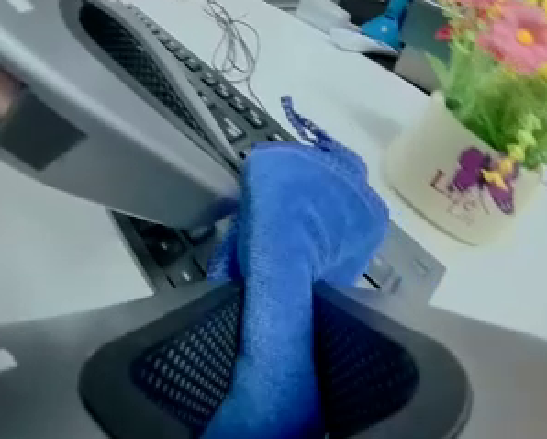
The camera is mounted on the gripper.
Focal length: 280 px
Q1. What is the depth separation between the keys at pixel (228, 107) and pixel (351, 63), the farther of the two? No need to be exact.
A1. Approx. 16 cm.

Q2. Locate the cloth with one point.
A2. (294, 236)

